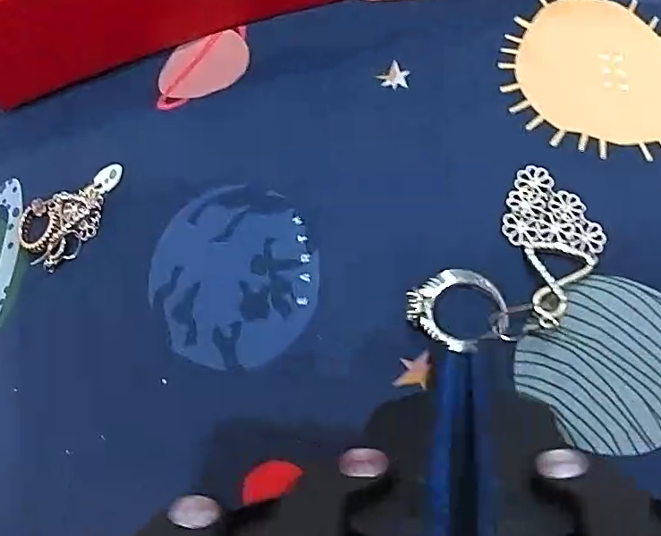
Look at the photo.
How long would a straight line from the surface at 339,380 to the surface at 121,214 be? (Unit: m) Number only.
0.09
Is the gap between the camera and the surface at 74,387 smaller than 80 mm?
no
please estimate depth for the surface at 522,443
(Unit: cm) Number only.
9
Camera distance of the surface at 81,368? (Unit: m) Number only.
0.15
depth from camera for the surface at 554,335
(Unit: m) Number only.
0.12
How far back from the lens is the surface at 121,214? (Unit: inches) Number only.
6
